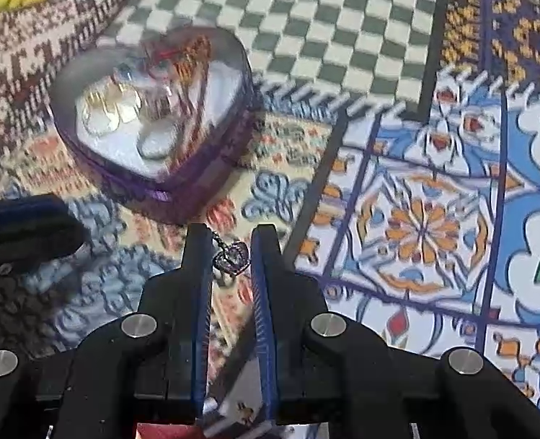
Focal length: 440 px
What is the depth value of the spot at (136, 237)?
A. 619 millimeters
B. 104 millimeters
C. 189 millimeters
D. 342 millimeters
C
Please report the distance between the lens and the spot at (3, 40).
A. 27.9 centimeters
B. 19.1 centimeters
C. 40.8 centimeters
A
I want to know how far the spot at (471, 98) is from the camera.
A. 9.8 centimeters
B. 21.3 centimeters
B
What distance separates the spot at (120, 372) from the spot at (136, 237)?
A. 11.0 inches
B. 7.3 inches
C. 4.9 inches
C
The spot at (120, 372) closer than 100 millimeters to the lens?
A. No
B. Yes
B
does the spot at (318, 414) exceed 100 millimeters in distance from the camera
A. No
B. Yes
A
